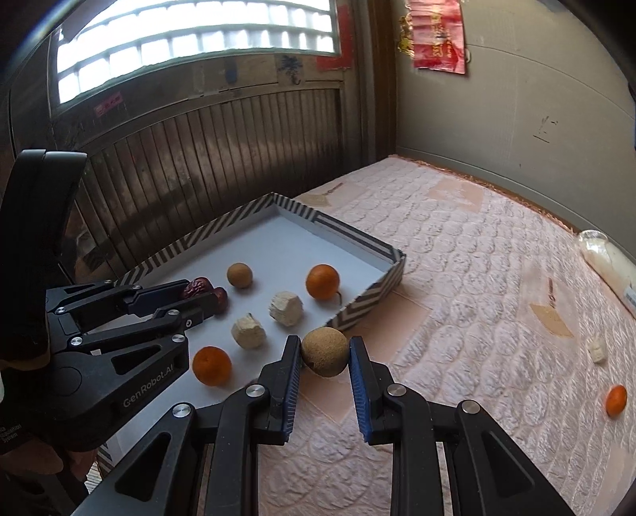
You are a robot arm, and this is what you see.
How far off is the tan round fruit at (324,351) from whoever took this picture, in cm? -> 10.7
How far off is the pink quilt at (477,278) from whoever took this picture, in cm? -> 23.8
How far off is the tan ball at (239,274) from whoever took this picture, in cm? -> 23.8
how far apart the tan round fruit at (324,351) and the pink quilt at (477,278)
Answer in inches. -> 8.8
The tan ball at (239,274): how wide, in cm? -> 2.8
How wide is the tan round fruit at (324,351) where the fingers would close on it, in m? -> 0.022
